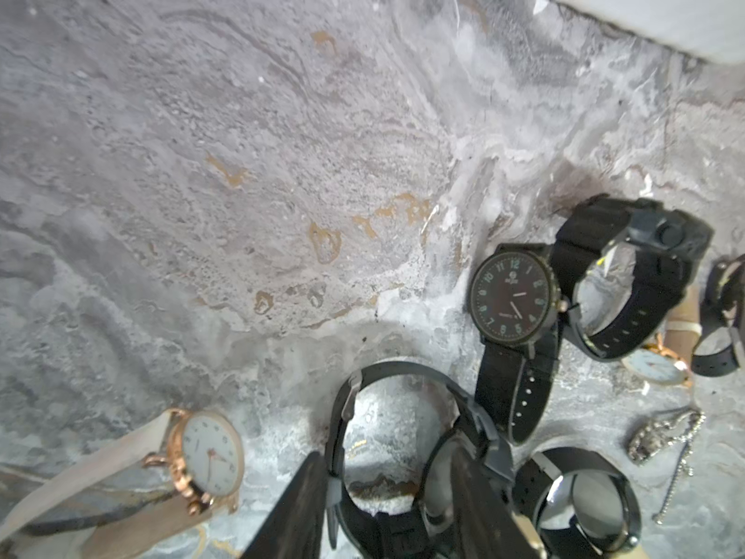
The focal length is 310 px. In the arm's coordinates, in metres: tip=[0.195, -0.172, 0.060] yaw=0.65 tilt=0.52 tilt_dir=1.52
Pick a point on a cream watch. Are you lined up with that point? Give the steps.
Cream watch: pixel (202, 453)
Spot straight below the gripper: (356, 406)
Error right in the picture ≈ -0.055 m
Error up in the picture ≈ -0.003 m
Picture right, in the arm's axes = (cos(yaw), sin(yaw)) = (cos(0.65), sin(0.65)) = (0.796, 0.605)
Picture up, in the arm's axes = (-sin(yaw), cos(yaw)) = (-0.605, 0.796)
Move = error right × picture right + error up × picture up = -0.055 × (0.796, 0.605) + (-0.003) × (-0.605, 0.796) = (-0.042, -0.036) m
Target = tip + move = (0.195, -0.172) + (-0.042, -0.036) = (0.153, -0.208) m
Length of the move = √((-0.042)² + (-0.036)²) = 0.055 m
Lined up (within 0.02 m)? 0.055 ≥ 0.02, so no
